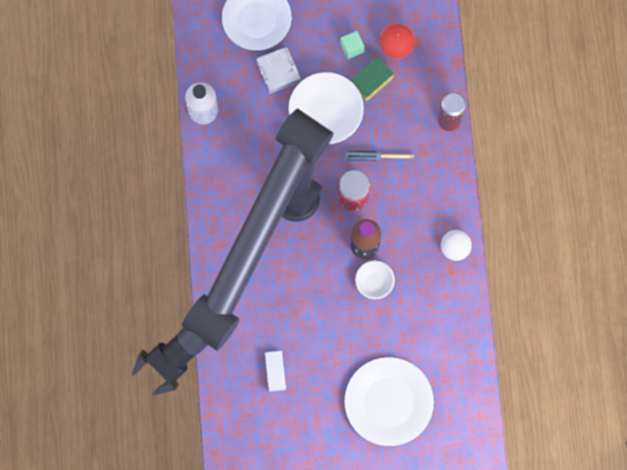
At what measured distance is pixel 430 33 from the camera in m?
3.911

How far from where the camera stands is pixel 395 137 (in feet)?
12.652

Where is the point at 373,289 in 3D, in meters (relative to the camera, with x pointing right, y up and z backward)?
(0.133, -0.120, -3.775)

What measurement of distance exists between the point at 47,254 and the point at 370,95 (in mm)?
1125

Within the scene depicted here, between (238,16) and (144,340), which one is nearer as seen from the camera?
(238,16)

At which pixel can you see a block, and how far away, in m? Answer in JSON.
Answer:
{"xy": [275, 371], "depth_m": 3.714}

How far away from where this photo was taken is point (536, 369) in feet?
14.604

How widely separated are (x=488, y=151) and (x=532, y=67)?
0.268 metres

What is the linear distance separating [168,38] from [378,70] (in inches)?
38.31

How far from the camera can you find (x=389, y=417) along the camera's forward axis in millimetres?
3713

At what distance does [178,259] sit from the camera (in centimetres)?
451.5

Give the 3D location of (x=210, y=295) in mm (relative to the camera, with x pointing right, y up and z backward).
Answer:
(-208, -121, -3440)

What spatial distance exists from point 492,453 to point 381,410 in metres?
0.256

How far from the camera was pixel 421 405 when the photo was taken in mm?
3711

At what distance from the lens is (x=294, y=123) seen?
339.9cm

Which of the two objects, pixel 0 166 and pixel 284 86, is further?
pixel 0 166

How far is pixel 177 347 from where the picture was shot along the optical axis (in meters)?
3.471

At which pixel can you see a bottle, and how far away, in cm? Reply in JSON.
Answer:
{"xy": [365, 239], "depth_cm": 366.1}
